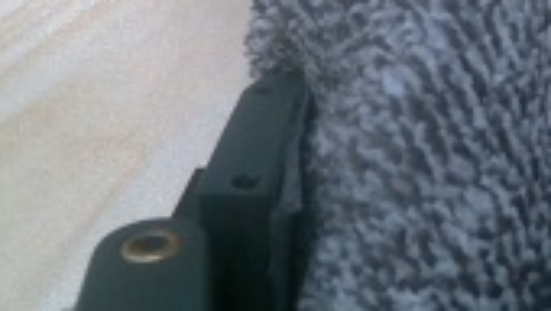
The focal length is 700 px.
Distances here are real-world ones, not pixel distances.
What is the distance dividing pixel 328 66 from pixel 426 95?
14mm

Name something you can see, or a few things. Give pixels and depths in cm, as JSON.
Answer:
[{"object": "cloth", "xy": [455, 21], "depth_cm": 7.6}]

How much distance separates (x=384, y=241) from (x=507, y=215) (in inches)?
0.52

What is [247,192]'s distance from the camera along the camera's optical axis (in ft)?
0.24

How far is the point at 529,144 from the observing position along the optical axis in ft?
0.24

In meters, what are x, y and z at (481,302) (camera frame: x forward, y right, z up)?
(0.069, 0.020, -0.015)

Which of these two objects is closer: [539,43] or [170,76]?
[539,43]

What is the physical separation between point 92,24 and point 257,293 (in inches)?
3.03

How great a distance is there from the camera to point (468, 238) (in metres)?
0.07

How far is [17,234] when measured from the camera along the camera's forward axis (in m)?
0.12

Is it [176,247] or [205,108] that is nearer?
[176,247]

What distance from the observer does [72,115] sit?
4.85 inches

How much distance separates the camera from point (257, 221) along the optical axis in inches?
2.81

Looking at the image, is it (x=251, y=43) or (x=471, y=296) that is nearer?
(x=471, y=296)

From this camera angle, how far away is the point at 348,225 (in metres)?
0.07

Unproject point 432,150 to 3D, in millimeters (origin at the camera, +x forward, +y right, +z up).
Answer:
(73, 17, 1)

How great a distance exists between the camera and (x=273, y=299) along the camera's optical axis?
0.07m

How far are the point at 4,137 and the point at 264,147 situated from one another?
6.1 centimetres
